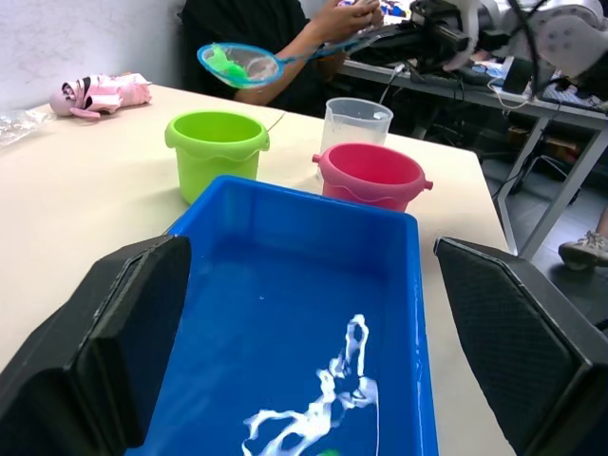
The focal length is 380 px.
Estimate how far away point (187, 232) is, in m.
0.302
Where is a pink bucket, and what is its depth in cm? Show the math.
Position in the image: (385, 168)
Edge pixels: (318, 163), (432, 187)
Size in pixels = sqrt((432 - 318)^2 + (187 - 163)^2) = 116 px
Physical size ≈ 12.3 cm
Distance = focal length * physical size / size in pixels = 380 * 12.3 / 116 = 40.3 cm
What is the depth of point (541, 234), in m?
1.315
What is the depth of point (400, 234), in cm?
35.0
